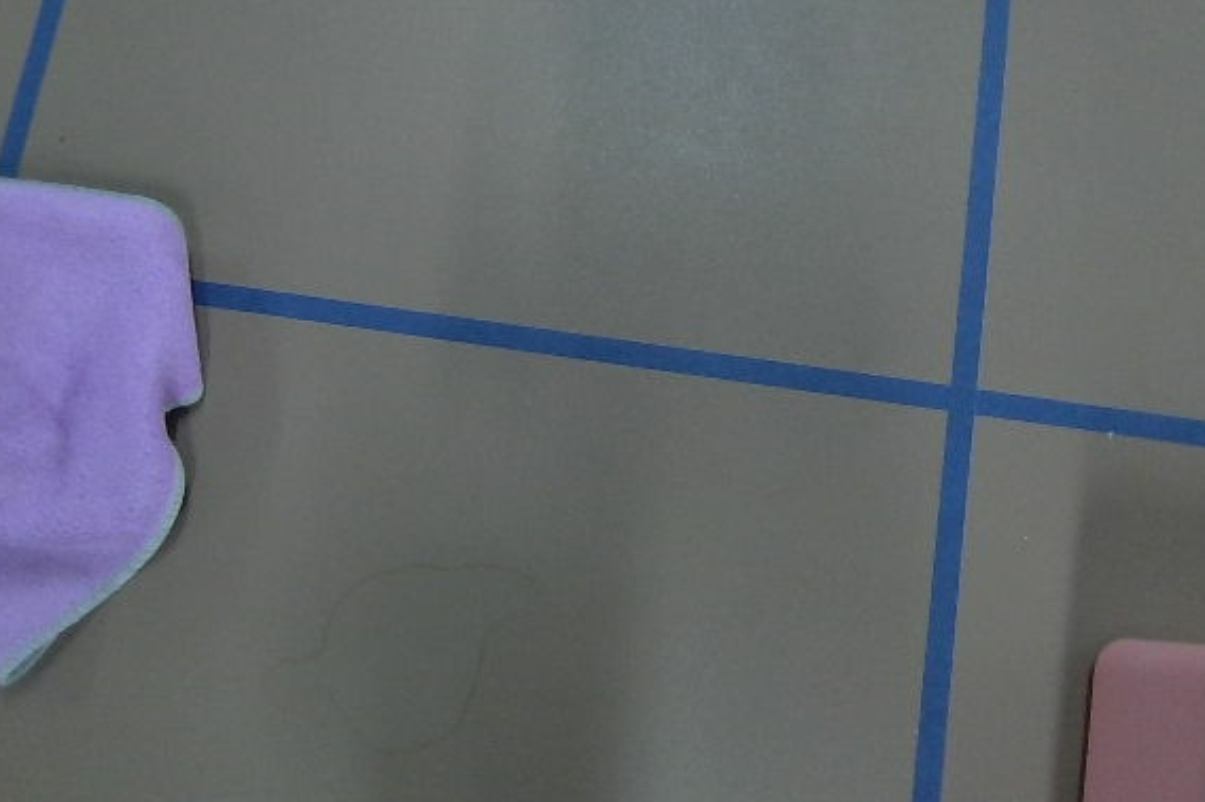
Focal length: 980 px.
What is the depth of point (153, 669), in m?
0.373
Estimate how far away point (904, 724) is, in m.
0.360
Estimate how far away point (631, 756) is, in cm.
36.2
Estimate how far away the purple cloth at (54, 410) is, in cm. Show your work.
Actual span ≈ 17.0 cm
Edges: (54, 185), (54, 637)
Span in pixels = 637 − 185 = 452 px
Distance = focal length × actual span ÷ span in pixels = 980 × 17.0 ÷ 452 = 36.9 cm
